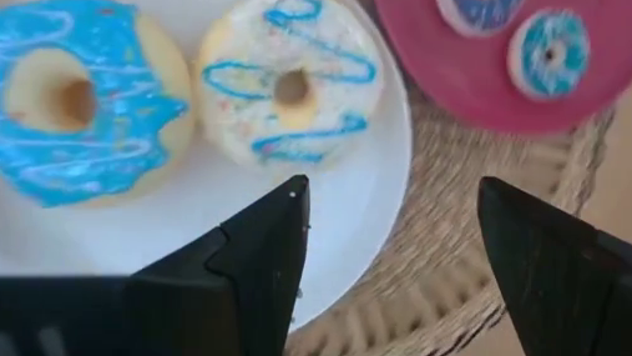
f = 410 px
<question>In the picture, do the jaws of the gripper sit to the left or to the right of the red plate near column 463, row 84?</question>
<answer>Left.</answer>
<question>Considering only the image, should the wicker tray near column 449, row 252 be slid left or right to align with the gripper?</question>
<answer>Left.</answer>
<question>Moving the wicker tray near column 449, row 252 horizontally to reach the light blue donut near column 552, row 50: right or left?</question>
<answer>Right.</answer>
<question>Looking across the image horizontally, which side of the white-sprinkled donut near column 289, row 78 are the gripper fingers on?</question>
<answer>Right.</answer>
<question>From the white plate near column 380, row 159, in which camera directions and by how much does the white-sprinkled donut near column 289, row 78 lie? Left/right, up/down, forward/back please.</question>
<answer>4.0 centimetres left; 3.7 centimetres up; 3.5 centimetres back.</answer>
